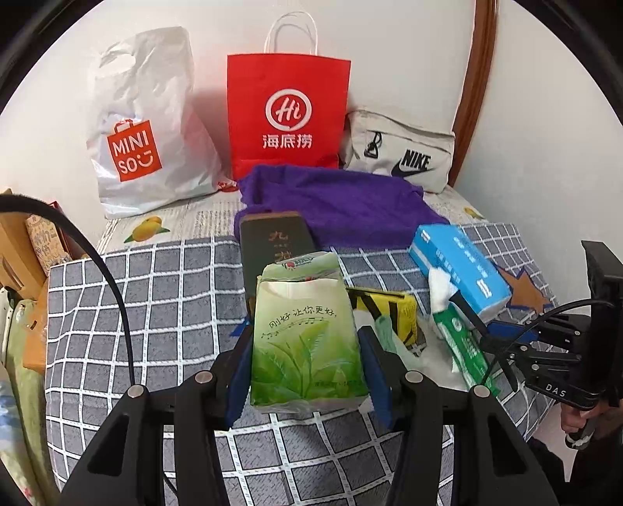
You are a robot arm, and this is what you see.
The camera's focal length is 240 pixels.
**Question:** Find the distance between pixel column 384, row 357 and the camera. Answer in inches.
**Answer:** about 3.3 inches

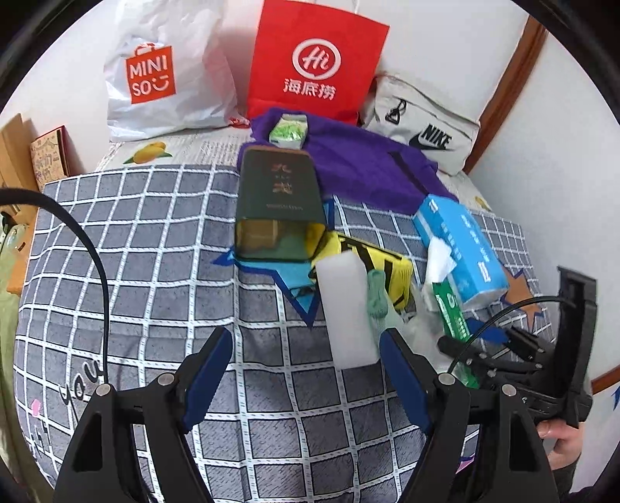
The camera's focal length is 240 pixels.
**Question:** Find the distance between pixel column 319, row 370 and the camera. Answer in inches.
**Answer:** about 7.3 inches

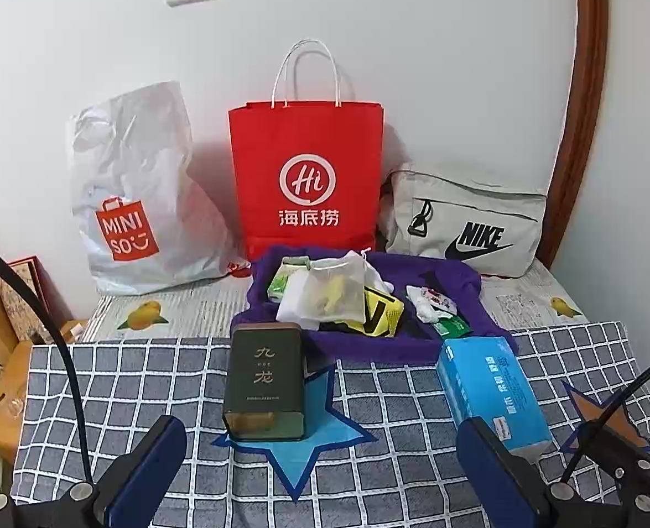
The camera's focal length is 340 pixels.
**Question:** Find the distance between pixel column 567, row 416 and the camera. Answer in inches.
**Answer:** about 13.0 inches

